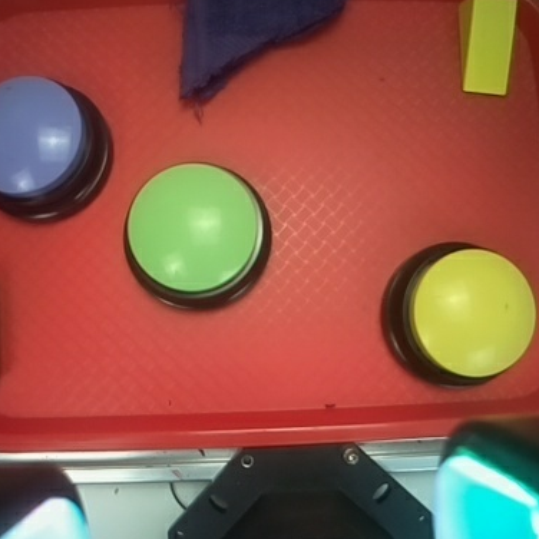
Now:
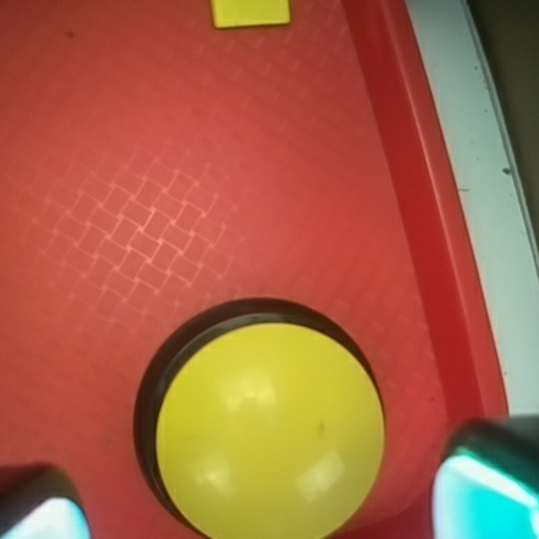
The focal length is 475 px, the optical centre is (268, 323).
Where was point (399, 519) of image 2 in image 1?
[522, 400]
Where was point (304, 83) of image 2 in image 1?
[508, 131]
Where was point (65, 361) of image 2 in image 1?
[349, 258]
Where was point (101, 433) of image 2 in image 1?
[360, 303]
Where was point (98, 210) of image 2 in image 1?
[382, 179]
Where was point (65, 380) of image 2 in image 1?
[347, 268]
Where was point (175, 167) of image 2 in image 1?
[428, 164]
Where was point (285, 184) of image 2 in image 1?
[488, 186]
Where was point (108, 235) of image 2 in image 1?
[386, 194]
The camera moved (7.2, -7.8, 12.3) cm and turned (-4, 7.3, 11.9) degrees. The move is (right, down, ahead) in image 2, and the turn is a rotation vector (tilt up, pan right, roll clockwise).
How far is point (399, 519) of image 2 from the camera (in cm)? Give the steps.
In image 1: (522, 400)
Lens distortion: too large to triangulate
Depth: about 18.0 cm
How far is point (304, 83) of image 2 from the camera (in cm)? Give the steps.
In image 1: (508, 131)
Lens distortion: too large to triangulate
Depth: about 18.0 cm
